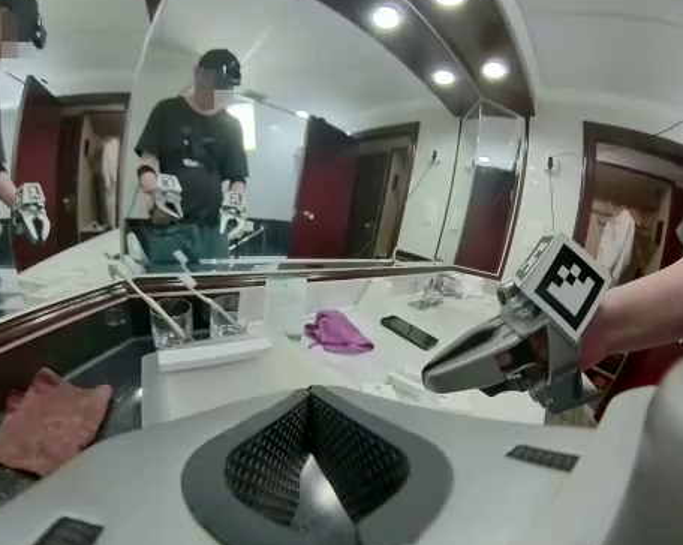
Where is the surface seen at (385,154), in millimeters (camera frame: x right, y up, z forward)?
(426, 1070, 1943)

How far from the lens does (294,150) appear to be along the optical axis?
2.222 m

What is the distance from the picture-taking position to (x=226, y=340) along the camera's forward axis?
0.351 m

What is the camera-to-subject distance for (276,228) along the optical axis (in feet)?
9.245

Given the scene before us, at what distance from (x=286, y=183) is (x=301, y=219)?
0.726 meters

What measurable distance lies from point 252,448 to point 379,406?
5.3 cm

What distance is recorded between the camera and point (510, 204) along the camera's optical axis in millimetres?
1269

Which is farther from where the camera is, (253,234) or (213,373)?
(253,234)

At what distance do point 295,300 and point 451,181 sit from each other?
1558 mm

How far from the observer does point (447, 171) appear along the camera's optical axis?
1.549 metres

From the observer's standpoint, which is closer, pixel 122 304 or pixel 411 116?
pixel 122 304

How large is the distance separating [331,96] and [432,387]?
226.5 centimetres

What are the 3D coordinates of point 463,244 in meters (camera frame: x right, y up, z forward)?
(0.804, 0.179, 1.424)

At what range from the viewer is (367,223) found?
2212 mm

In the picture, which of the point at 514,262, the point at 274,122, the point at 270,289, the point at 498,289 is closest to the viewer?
the point at 498,289

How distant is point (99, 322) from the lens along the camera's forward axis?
0.247 meters

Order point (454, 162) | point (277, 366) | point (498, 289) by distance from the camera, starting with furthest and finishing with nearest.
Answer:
point (454, 162)
point (277, 366)
point (498, 289)

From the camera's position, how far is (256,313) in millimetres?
509

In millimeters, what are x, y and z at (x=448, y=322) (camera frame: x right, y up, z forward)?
(399, -183, 807)

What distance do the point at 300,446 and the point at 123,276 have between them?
0.399 metres

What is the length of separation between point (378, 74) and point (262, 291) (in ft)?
5.774

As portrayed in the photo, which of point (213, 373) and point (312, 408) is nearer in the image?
point (312, 408)

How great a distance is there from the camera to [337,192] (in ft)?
7.073
